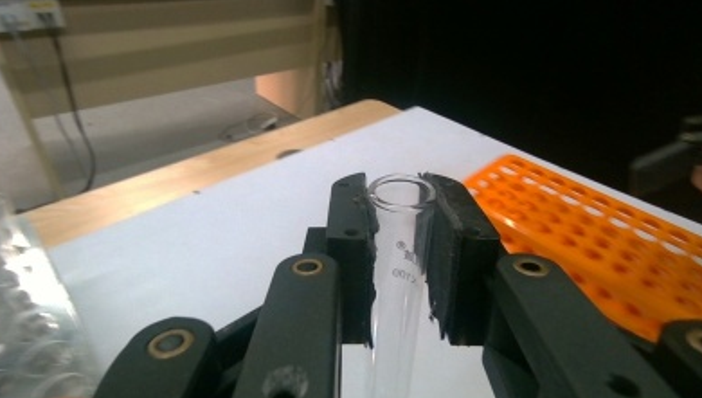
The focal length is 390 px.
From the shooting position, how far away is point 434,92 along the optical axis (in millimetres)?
1418

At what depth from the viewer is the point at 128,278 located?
1.057 feet

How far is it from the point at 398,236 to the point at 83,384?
17.9 centimetres

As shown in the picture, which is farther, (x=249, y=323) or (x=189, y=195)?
(x=189, y=195)

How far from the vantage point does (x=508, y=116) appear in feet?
3.979

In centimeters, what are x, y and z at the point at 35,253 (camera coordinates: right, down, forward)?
(-19.8, 3.4, 24.3)

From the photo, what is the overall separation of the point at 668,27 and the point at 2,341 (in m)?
1.172

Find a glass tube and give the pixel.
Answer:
[396, 281]

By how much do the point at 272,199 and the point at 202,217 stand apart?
75mm

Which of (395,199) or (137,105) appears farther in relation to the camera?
(137,105)

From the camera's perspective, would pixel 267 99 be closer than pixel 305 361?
No

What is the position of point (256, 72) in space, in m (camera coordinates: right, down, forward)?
(-0.422, -0.565, 1.746)

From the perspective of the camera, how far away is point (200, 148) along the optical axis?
1794 millimetres

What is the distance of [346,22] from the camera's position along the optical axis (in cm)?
146.2

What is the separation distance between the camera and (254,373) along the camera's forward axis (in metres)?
0.050

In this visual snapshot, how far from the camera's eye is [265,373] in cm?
5.0

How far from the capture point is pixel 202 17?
147.1 centimetres

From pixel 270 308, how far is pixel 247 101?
7.739 feet
